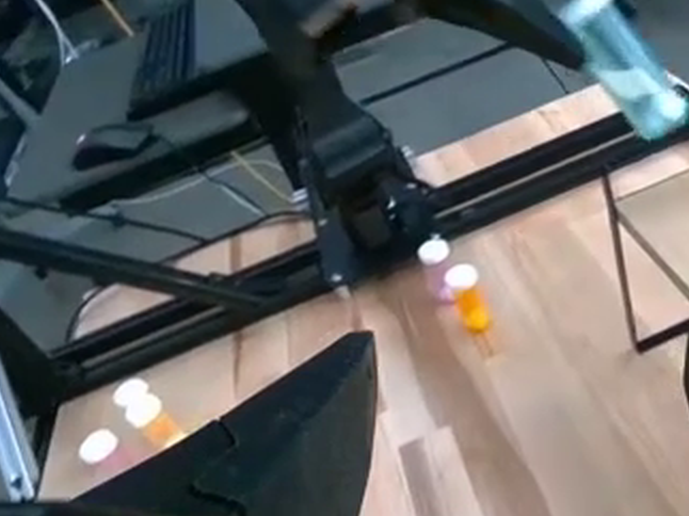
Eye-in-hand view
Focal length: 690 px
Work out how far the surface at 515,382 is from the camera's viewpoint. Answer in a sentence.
The camera is 54.6 centimetres from the surface at 515,382.
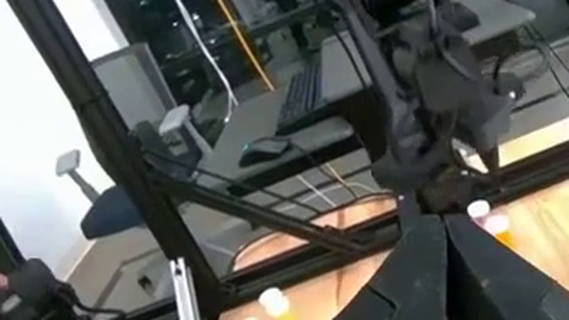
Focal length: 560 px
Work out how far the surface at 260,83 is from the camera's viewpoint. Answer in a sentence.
The camera is 383.7 centimetres from the surface at 260,83.
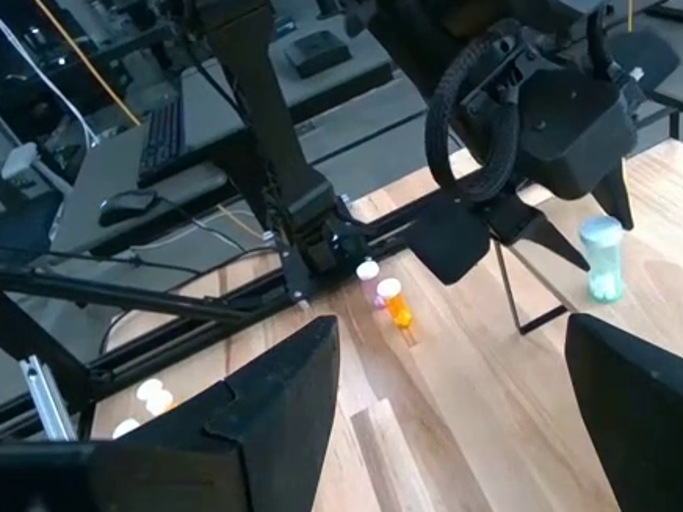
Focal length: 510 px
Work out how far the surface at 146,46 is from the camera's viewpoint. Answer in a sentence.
The camera is 329.2 centimetres from the surface at 146,46.
